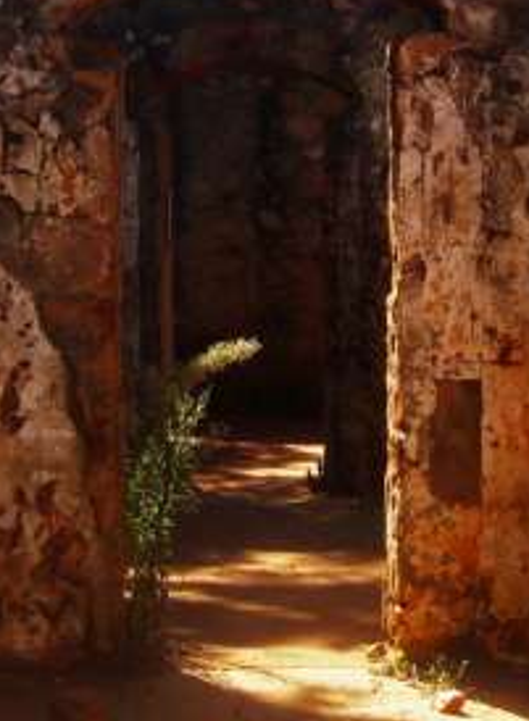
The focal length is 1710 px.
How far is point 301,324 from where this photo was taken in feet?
45.2

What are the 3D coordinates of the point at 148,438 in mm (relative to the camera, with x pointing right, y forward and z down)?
(-456, 6868, 301)

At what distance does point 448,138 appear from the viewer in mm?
6332

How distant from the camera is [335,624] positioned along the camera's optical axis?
7.45 meters

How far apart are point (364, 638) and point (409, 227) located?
1825 millimetres

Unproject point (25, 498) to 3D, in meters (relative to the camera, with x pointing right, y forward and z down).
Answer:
(-0.86, 6.33, 0.49)

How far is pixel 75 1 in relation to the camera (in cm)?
620

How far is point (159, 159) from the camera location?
39.2 ft

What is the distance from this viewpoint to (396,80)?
633 centimetres

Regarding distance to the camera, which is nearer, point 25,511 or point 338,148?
point 25,511

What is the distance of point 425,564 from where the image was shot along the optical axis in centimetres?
648

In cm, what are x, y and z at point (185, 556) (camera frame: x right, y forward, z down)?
(-41, 908, 100)

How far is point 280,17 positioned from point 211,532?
2919mm

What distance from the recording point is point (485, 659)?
6473 millimetres

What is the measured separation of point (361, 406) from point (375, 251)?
3.43 ft

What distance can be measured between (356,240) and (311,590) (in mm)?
2628

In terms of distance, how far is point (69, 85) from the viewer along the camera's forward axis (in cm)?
623

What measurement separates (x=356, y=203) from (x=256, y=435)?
3574mm

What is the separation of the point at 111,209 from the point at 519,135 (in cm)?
155

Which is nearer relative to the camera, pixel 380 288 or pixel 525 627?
pixel 525 627

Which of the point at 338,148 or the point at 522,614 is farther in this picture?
the point at 338,148
